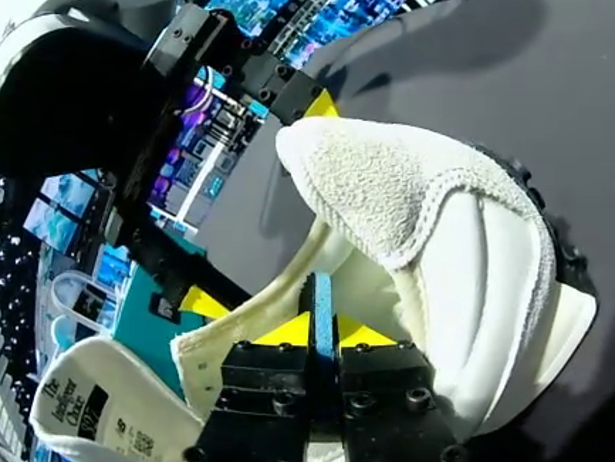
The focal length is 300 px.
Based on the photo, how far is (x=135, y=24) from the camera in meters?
0.19

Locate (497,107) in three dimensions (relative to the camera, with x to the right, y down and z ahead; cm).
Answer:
(12.8, -8.3, 16.2)

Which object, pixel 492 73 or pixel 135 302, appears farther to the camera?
pixel 135 302

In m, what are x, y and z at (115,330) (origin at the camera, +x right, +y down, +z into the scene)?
(-0.261, 0.138, 0.331)

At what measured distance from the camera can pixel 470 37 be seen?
21.0 centimetres

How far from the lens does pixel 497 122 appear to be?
0.16m

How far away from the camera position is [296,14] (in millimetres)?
1983

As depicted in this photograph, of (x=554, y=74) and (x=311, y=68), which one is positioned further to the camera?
(x=311, y=68)

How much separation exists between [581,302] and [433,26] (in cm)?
34.3

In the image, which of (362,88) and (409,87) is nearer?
(409,87)

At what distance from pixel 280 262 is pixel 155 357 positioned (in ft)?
0.74

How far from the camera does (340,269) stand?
121mm

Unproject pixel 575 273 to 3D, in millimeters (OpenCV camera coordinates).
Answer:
(109, 21, 86)

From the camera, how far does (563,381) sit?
2.99 inches

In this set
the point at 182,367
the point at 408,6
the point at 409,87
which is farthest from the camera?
the point at 408,6

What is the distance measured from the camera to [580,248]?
0.301 ft

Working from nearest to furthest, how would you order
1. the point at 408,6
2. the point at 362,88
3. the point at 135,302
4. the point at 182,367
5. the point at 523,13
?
the point at 182,367, the point at 523,13, the point at 362,88, the point at 135,302, the point at 408,6

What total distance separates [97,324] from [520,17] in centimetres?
619.9

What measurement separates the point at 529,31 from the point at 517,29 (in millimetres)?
15

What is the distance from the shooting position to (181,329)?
42.1 cm

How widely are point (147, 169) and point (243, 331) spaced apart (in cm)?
9.6

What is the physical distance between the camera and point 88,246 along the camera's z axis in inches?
193.66

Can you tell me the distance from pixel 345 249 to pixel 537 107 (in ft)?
0.49
